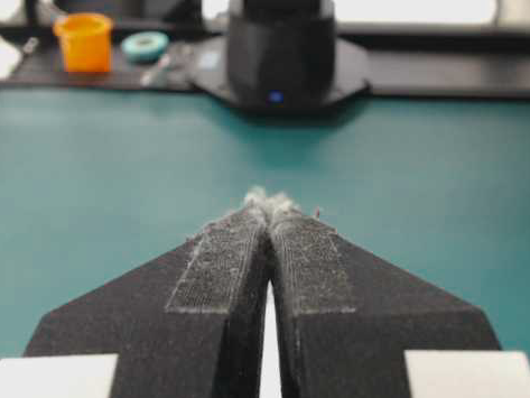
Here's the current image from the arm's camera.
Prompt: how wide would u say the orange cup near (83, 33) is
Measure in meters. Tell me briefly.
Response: The width of the orange cup near (83, 33) is 0.060 meters.

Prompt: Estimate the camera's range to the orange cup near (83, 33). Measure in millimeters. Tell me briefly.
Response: The distance from the camera to the orange cup near (83, 33) is 870 millimeters.

